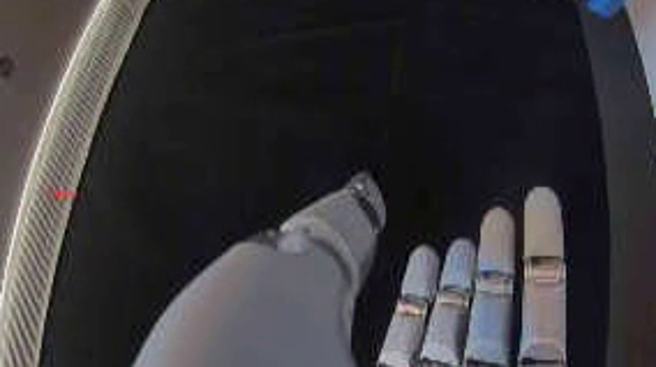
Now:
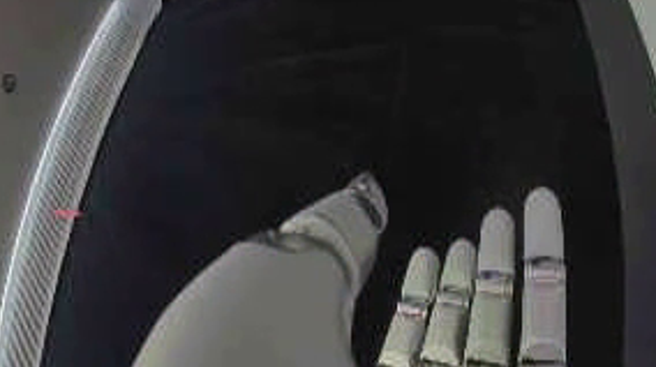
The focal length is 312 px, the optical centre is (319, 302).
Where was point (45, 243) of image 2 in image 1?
[43, 224]
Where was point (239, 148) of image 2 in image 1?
[238, 125]
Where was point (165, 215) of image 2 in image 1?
[164, 192]
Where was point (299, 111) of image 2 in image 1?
[297, 88]
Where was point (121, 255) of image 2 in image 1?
[121, 232]
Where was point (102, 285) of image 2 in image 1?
[102, 262]
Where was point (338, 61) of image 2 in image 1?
[336, 39]
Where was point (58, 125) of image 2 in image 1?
[56, 106]
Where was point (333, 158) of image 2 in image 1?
[331, 133]
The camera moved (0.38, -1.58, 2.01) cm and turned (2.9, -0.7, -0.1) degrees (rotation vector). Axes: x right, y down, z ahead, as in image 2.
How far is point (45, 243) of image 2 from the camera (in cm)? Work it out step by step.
In image 1: (43, 224)
Lens distortion: too large to triangulate
Estimated depth ≈ 99.4 cm
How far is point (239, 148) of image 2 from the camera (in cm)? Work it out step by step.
In image 1: (238, 125)
Lens distortion: too large to triangulate
Estimated depth ≈ 75.8 cm
